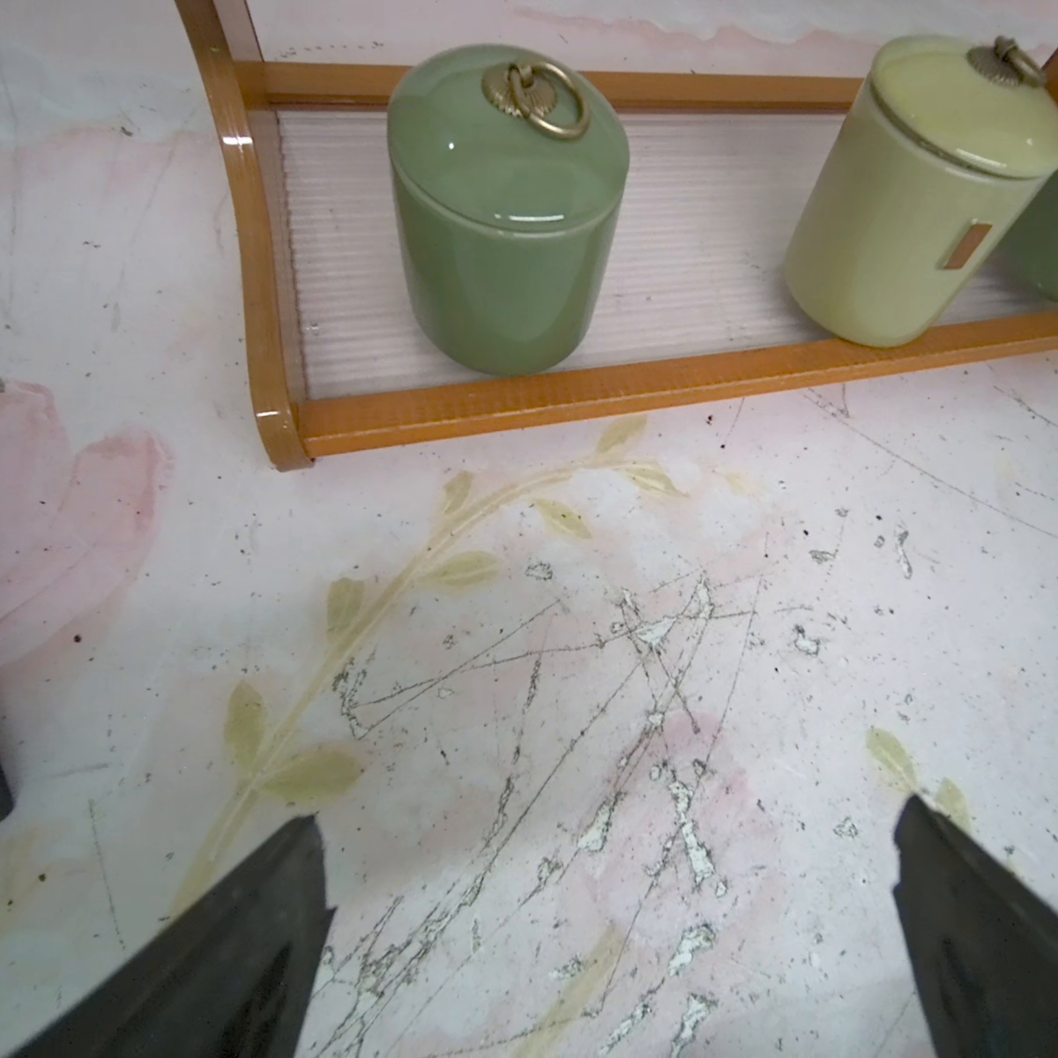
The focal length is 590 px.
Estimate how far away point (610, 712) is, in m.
0.218
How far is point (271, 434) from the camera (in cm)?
19.5
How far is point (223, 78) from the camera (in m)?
0.197
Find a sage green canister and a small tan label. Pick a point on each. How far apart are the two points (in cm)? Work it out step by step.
Sage green canister: at (506, 141), depth ≈ 16.9 cm
Small tan label: at (976, 233), depth ≈ 22.5 cm
Gap in the image plane ≈ 16.8 cm
Depth gap = 22.5 - 16.9 = 5.6 cm
Total distance = √(gap in the image plane² + depth gap²) = √(16.8² + 5.6²) = 17.7 cm
